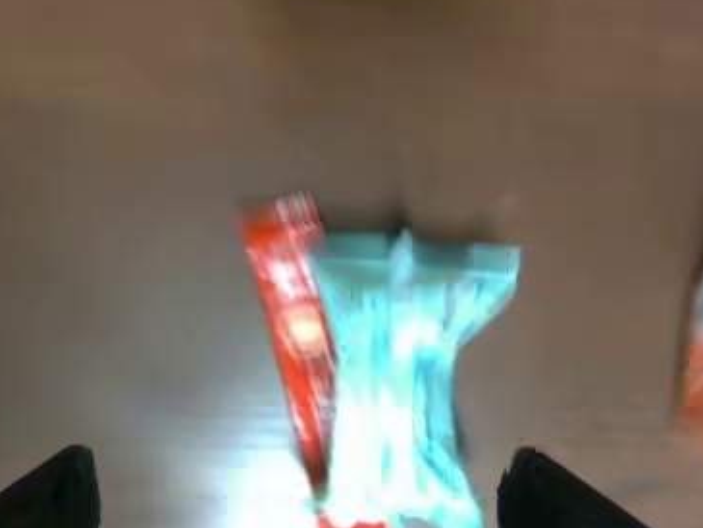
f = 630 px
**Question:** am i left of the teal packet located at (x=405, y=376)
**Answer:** Yes.

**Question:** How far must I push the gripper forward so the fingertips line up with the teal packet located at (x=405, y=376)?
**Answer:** 6.3 in along the approach axis.

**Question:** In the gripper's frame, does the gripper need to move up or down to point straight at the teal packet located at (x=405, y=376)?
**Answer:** You'd move down.

